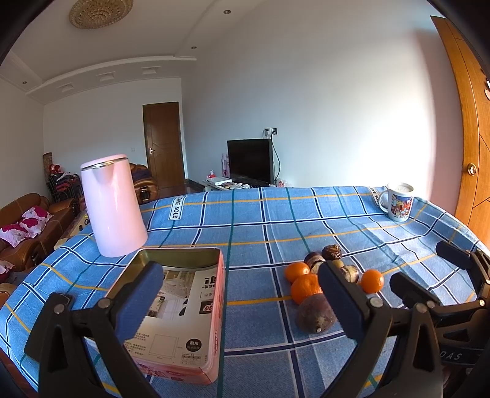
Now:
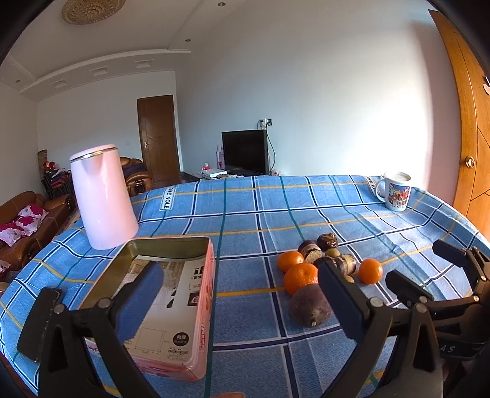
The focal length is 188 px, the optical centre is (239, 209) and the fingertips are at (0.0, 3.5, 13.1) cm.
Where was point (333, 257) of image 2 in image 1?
[337, 267]
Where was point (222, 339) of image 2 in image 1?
[233, 345]
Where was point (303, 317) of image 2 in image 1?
[309, 325]
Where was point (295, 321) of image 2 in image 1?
[301, 328]
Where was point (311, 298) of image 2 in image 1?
[317, 307]
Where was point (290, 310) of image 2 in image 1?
[297, 318]
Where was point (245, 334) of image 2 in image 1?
[255, 340]
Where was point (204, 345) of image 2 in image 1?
[217, 351]
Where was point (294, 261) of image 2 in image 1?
[301, 272]
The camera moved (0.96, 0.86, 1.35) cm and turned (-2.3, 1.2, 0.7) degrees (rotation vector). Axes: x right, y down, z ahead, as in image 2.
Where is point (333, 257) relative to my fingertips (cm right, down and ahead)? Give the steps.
Same point in image 1: (337, 267)
Lens distortion: too large to triangulate
Depth ≈ 24.9 cm
Right of the camera ≈ 14.0 cm
Down from the camera ≈ 7.1 cm
From the fingertips = (right, down, depth) − fingertips = (14.0, 7.1, 24.9) − (0.0, 3.5, 13.1) = (14.0, 3.6, 11.8) cm
Would the fingertips close on that exact spot? no
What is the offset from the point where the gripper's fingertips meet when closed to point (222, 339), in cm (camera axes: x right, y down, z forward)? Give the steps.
Same point in image 1: (233, 345)
Lens distortion: too large to triangulate
Depth ≈ 16.5 cm
Right of the camera ≈ -1.8 cm
Down from the camera ≈ 14.0 cm
From the fingertips = (right, down, depth) − fingertips = (-1.8, 14.0, 16.5) − (0.0, 3.5, 13.1) = (-1.8, 10.5, 3.4) cm
Would the fingertips close on that exact spot? no
